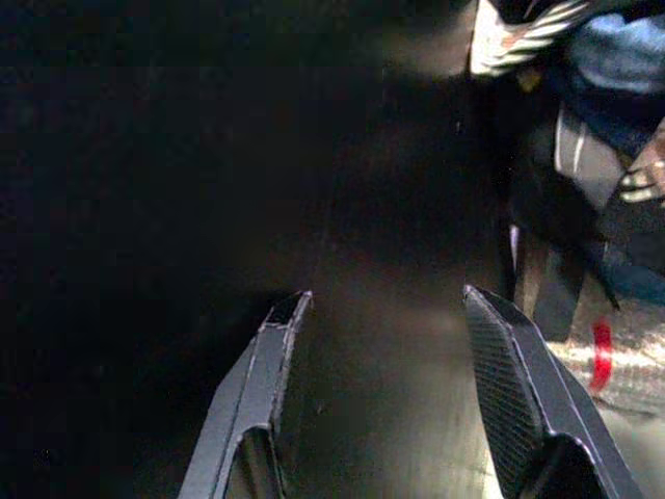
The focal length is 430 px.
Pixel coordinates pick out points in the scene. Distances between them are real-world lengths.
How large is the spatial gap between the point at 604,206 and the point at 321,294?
0.680 ft

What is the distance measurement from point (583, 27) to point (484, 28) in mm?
61

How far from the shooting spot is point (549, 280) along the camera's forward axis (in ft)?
1.197

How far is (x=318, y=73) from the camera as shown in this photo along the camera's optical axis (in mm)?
112

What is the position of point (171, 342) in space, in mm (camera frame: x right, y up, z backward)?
(-32, -18, -82)

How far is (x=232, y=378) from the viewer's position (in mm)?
76

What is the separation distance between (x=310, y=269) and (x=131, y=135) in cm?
6.0

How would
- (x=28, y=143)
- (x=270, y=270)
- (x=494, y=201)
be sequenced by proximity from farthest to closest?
(x=494, y=201) → (x=270, y=270) → (x=28, y=143)

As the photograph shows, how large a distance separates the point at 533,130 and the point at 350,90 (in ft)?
0.683

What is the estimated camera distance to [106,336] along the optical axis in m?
0.072

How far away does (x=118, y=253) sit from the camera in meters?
0.072

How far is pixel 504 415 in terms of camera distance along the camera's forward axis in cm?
7.9

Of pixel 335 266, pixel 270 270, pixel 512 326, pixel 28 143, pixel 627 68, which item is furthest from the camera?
pixel 627 68

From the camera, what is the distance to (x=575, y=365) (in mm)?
499

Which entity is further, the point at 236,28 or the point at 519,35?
the point at 519,35

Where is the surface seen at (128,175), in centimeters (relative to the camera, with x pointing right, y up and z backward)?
(-3.5, 1.3, -7.1)

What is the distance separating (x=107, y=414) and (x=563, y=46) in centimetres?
25.4

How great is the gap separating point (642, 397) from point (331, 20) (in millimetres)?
612

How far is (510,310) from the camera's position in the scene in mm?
90

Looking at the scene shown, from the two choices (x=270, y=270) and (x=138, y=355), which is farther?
(x=270, y=270)

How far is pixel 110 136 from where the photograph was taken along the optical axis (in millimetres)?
68

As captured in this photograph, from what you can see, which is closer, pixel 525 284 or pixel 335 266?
pixel 335 266

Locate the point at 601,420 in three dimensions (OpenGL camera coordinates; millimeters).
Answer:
(41, -26, -65)
